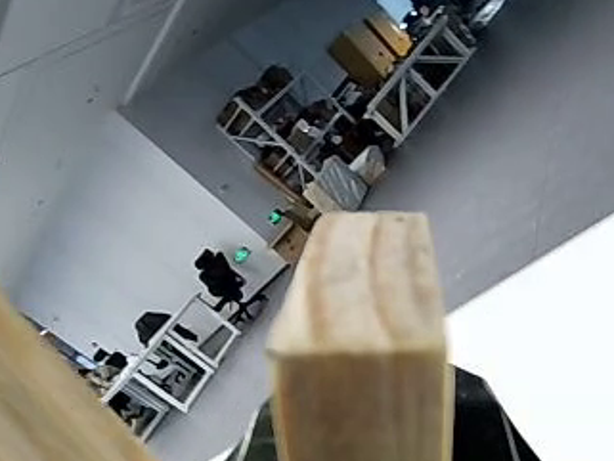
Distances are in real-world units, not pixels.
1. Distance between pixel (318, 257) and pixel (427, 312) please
1.5 centimetres
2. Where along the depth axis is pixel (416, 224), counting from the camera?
6.9 centimetres
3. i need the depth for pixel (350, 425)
4.8 centimetres
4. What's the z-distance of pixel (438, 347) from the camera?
5.0 centimetres
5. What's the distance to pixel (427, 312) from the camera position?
5.3 centimetres
